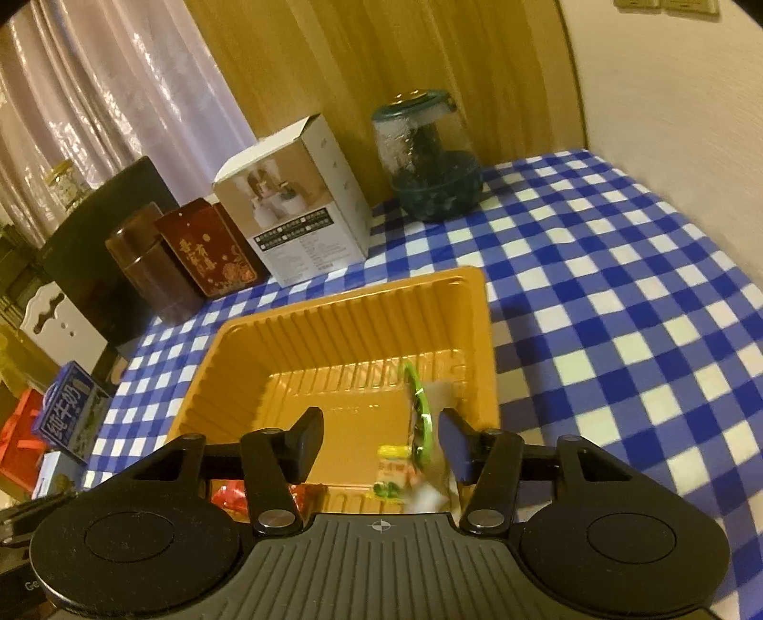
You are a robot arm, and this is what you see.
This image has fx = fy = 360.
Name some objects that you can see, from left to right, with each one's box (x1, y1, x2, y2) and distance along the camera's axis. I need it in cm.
black flat panel: [41, 157, 179, 347], 73.3 cm
brown canister: [105, 203, 205, 326], 45.0 cm
yellow plastic bin: [168, 267, 499, 514], 33.9 cm
red snack packet: [211, 480, 318, 518], 23.1 cm
white cardboard box: [213, 114, 371, 286], 38.7 cm
glass jar: [372, 90, 482, 221], 38.0 cm

